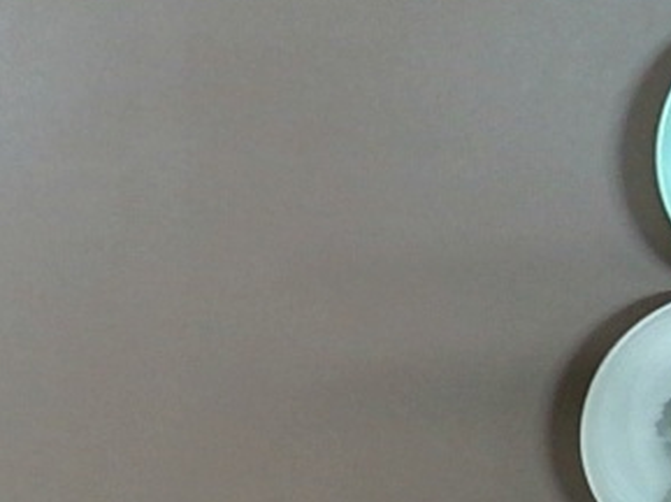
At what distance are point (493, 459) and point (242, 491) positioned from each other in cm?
18.1

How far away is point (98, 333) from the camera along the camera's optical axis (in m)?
0.612

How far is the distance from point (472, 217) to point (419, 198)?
0.039 metres

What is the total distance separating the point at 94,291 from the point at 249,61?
0.622 ft

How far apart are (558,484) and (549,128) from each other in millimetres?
253

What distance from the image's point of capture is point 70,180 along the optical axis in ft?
1.961

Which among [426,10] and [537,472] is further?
[537,472]

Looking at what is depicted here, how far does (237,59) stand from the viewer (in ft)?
1.991

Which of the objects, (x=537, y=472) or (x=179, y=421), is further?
(x=537, y=472)

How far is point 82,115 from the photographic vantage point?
0.595 m

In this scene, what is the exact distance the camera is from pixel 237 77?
0.608 m

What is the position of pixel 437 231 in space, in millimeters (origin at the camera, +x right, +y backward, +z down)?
(68, -641, -13)

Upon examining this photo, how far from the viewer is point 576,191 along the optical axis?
2.142 ft

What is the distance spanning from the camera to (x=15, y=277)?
599 mm

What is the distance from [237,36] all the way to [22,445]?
32.2cm

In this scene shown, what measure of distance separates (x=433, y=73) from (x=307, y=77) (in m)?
0.085

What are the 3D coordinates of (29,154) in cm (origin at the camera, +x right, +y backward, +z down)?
(-20.8, -59.2, -6.6)

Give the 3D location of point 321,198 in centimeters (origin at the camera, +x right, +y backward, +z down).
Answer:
(-1.1, -62.6, -3.6)

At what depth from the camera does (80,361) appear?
612 millimetres

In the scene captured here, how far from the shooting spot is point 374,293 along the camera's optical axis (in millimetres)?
639

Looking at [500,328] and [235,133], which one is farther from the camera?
[500,328]
